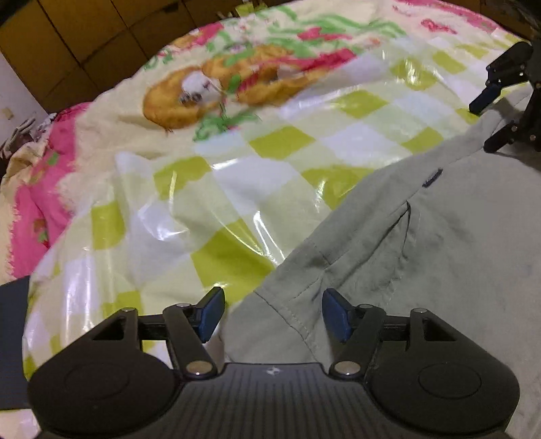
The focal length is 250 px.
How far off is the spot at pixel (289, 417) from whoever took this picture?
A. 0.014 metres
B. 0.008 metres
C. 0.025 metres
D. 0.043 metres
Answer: D
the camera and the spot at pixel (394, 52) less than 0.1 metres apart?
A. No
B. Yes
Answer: A
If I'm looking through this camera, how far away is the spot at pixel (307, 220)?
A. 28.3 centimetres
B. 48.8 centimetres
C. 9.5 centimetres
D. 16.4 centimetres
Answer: D
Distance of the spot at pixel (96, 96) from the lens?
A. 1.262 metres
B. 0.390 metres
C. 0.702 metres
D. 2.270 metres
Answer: A
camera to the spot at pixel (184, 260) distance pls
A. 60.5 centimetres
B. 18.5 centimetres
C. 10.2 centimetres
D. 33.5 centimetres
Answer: B
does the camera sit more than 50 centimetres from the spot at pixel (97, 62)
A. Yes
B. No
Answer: A
